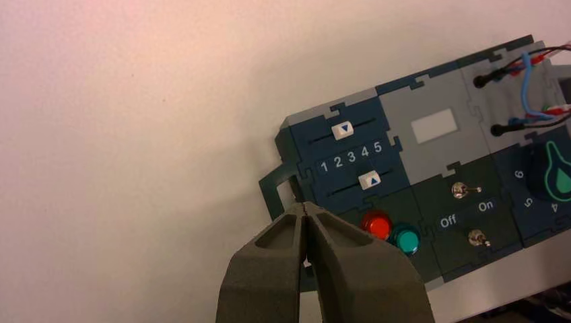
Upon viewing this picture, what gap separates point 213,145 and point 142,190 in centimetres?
10.3

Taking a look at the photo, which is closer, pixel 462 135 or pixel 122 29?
pixel 462 135

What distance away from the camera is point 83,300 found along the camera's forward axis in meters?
0.344

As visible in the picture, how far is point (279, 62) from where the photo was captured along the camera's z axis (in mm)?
381

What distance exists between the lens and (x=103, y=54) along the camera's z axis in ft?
1.173

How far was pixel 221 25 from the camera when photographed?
1.229ft

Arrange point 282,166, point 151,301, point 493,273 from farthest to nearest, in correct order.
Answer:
1. point 493,273
2. point 151,301
3. point 282,166

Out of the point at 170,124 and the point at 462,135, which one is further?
the point at 170,124

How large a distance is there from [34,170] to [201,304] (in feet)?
0.843

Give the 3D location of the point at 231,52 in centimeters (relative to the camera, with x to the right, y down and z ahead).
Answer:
(-6.8, -14.3, 37.5)

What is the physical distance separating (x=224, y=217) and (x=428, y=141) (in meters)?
0.251

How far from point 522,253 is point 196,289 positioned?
1.467 feet

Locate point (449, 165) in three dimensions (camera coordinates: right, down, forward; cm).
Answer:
(17.5, 0.2, 30.8)

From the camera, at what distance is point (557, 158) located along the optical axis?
11.80 inches

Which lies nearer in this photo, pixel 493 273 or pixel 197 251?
pixel 197 251

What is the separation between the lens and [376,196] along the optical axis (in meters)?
0.297

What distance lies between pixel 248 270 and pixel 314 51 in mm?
361

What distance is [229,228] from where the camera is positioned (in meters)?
0.365

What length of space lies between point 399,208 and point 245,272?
25.9 cm

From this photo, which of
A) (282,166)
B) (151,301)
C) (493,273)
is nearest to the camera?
(282,166)

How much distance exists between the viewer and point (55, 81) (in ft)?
1.150

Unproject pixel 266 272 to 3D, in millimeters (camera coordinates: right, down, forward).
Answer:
(-5, 28, 75)

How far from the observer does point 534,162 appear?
0.312 meters
